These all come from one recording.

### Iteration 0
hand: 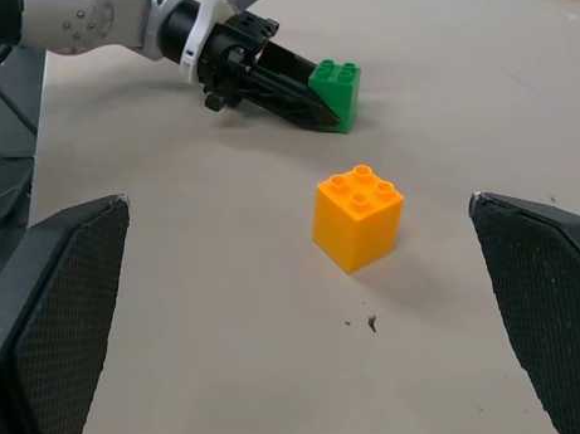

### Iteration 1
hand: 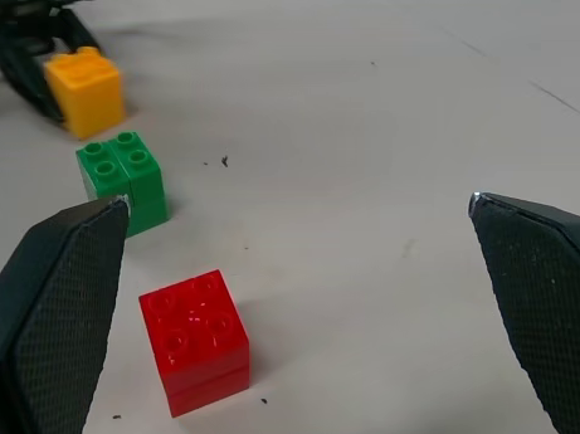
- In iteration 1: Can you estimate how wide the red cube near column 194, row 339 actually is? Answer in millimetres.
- A gripper closing on the red cube near column 194, row 339 needs an opening of about 29 millimeters.
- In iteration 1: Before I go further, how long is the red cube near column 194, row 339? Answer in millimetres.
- The true length of the red cube near column 194, row 339, not its pixel size, is 44 millimeters.
